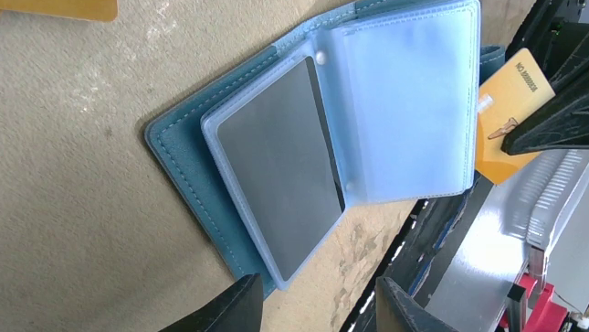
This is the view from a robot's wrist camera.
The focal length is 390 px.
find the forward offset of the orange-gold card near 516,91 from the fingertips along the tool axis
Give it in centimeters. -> 9.0 centimeters
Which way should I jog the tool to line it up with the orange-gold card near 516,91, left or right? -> Right
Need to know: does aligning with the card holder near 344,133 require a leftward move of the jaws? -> Nope
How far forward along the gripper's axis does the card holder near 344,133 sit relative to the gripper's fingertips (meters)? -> 0.069 meters
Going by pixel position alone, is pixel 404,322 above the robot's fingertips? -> Nope
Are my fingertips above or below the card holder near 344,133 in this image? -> Below
